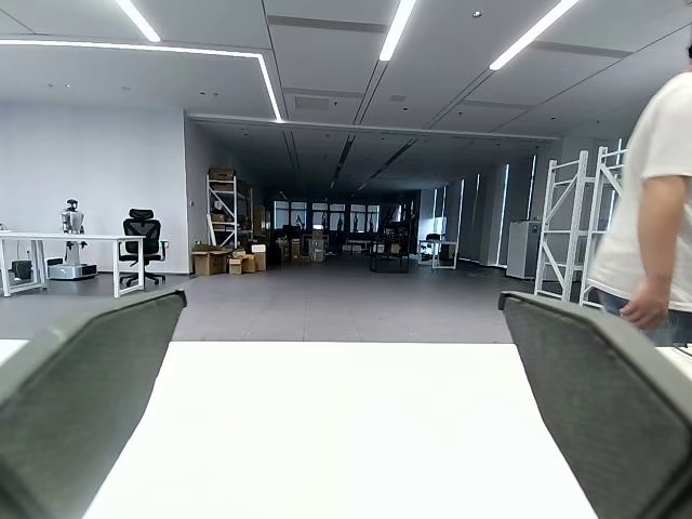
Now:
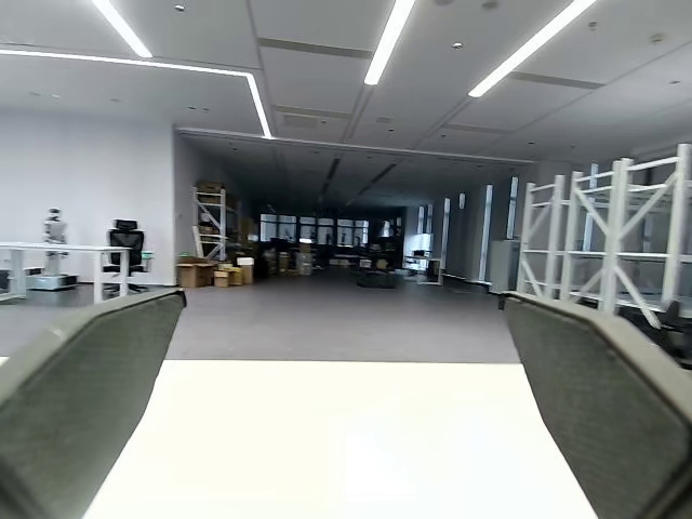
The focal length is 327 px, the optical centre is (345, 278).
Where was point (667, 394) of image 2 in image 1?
on the gripper
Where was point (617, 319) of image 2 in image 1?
on the gripper
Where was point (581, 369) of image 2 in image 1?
on the gripper
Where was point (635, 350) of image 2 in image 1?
on the gripper
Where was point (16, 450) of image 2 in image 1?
on the gripper
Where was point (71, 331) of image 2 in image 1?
on the gripper
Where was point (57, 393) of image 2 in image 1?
on the gripper
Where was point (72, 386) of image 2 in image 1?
on the gripper
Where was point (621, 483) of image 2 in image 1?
on the gripper
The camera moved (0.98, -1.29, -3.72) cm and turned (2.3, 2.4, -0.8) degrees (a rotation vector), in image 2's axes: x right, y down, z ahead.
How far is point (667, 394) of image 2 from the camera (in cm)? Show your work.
Same point in image 1: it moves with the camera, so can't triangulate
Depth by eye: about 4.8 cm
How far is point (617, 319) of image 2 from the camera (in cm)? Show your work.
Same point in image 1: it moves with the camera, so can't triangulate
Depth by eye: about 6.3 cm
